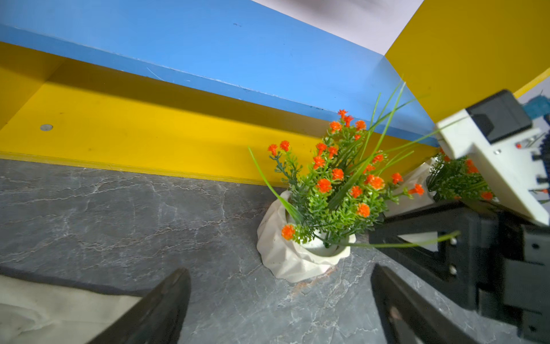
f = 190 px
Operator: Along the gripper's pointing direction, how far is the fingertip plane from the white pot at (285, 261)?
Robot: 6.8 centimetres
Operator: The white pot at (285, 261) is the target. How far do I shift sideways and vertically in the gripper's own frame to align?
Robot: right 0.9 centimetres / down 7.2 centimetres
